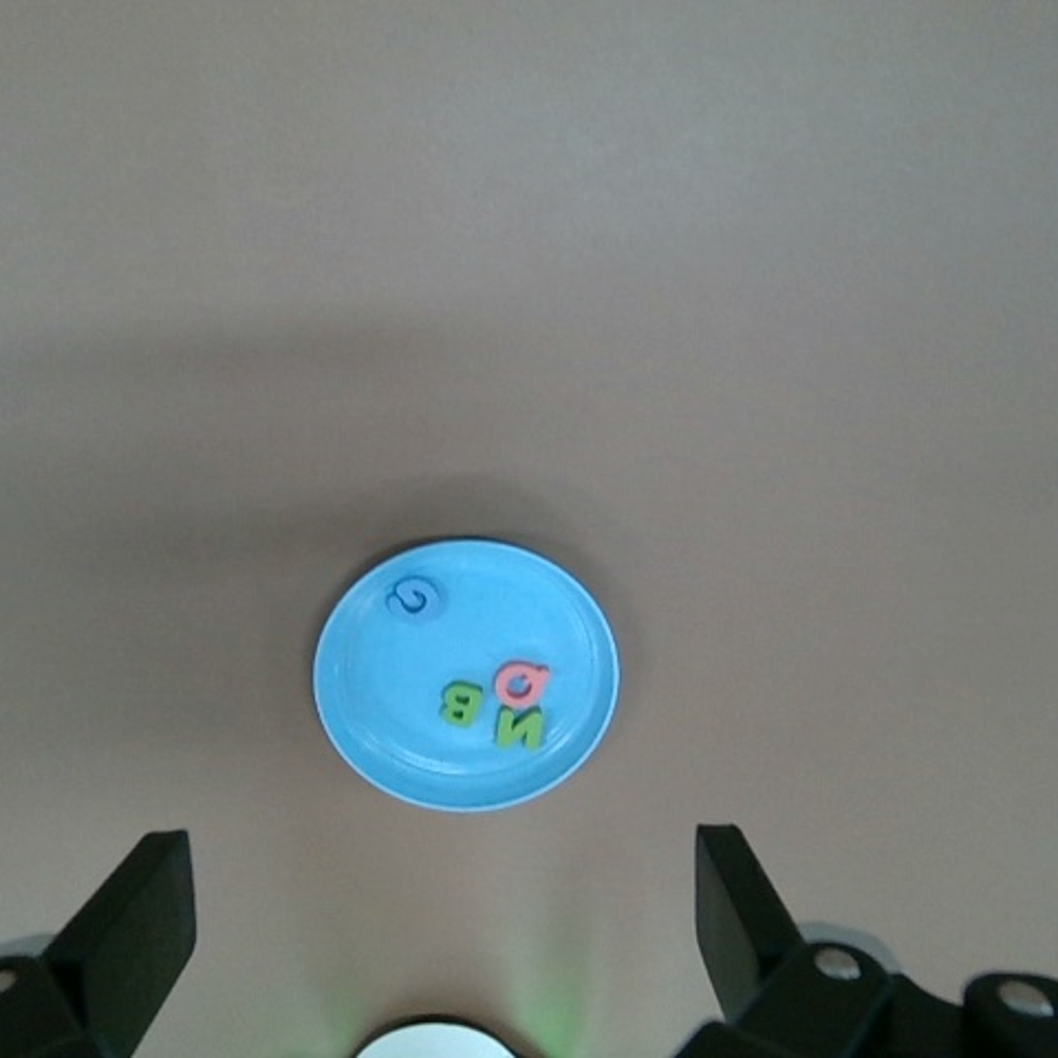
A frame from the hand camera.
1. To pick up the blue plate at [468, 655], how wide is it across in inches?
7.8 inches
